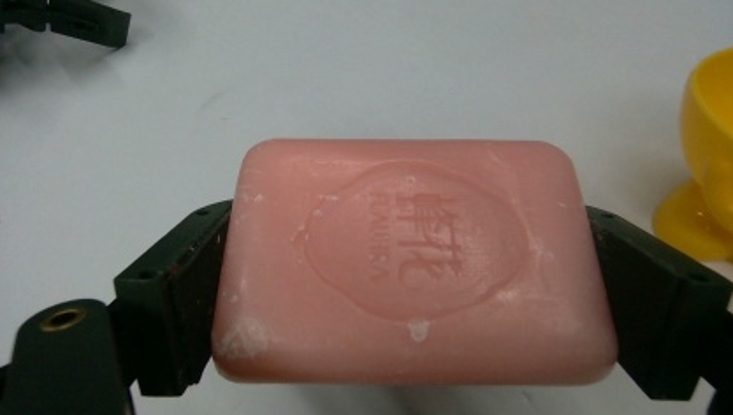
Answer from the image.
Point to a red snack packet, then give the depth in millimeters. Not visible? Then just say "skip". skip
Where in the image can you see the soap? Not visible? Then just say "skip". (408, 261)
